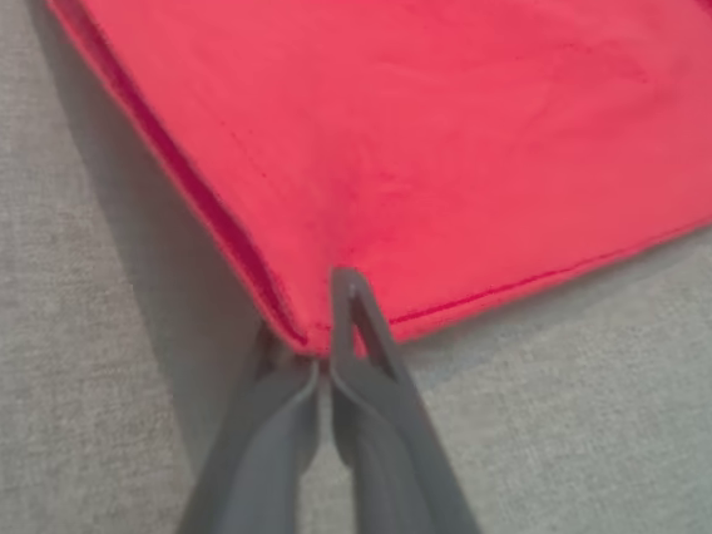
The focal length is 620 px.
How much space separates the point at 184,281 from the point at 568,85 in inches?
6.30

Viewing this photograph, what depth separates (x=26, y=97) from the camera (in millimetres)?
148

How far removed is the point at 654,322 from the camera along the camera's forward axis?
0.187 meters

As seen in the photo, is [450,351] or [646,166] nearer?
[450,351]

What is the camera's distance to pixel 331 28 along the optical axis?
0.648ft

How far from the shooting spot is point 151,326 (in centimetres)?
13.2

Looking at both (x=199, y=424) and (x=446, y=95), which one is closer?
(x=199, y=424)

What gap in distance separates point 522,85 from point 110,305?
15.7 cm

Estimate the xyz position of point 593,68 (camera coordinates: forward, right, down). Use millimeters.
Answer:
(236, 91, -76)

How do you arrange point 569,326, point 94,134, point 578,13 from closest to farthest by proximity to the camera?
1. point 94,134
2. point 569,326
3. point 578,13

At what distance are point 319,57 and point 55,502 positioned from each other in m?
0.137

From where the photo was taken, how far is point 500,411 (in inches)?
6.09

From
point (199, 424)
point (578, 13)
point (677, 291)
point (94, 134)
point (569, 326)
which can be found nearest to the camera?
point (199, 424)

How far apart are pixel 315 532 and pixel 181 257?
2.51 inches

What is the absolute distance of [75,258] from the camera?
0.433 ft

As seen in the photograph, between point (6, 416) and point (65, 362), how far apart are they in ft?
0.045

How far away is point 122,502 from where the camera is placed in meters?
0.116

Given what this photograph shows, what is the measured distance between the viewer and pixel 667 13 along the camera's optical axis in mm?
287

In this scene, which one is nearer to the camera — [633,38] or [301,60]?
[301,60]

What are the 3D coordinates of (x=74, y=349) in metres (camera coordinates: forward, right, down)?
(0.124, -0.056, 0.016)

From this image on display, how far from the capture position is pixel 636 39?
258 mm

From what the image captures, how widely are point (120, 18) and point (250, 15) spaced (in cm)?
4.0

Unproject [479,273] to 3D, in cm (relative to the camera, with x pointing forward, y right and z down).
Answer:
(16.1, 3.1, 0.2)
